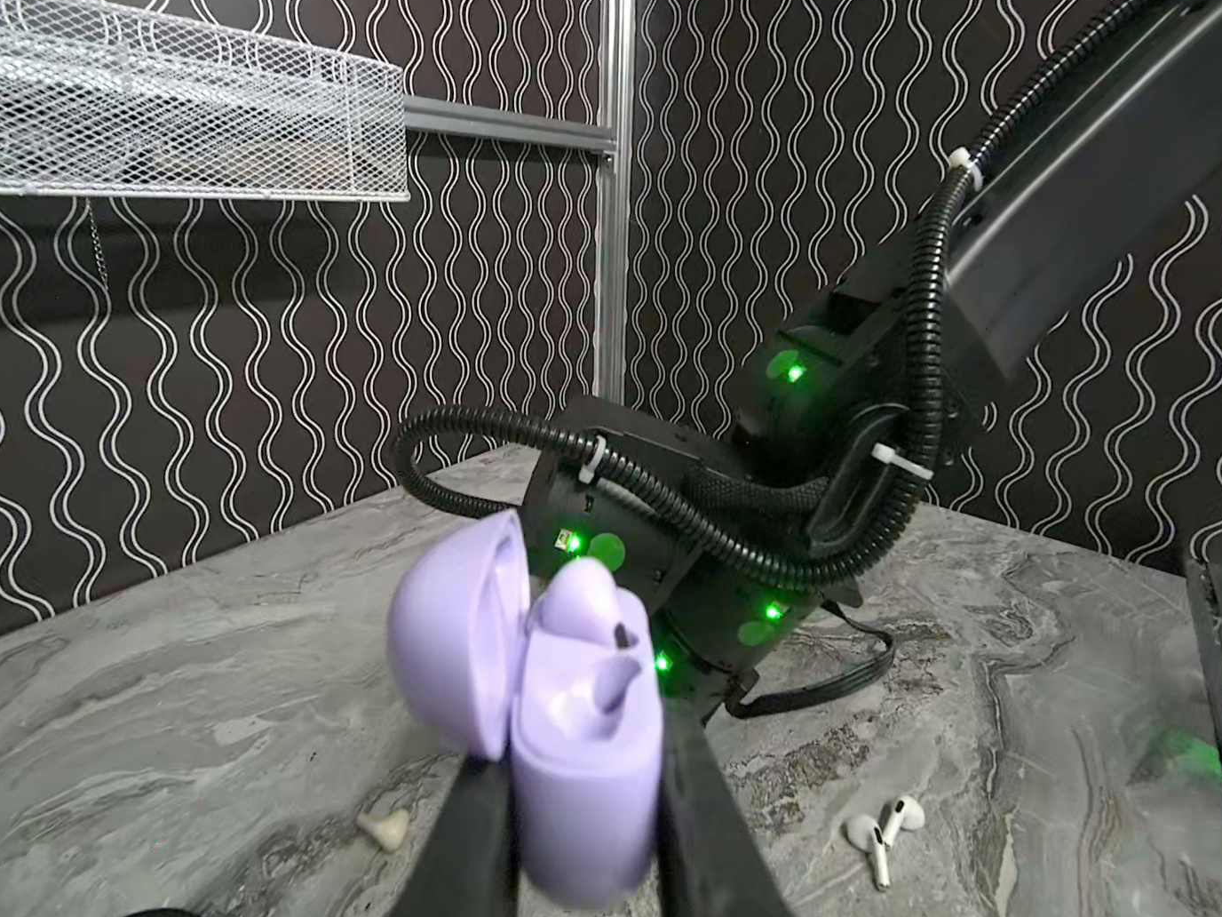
the lilac charging case near (535, 684) width across ... 2.9 centimetres
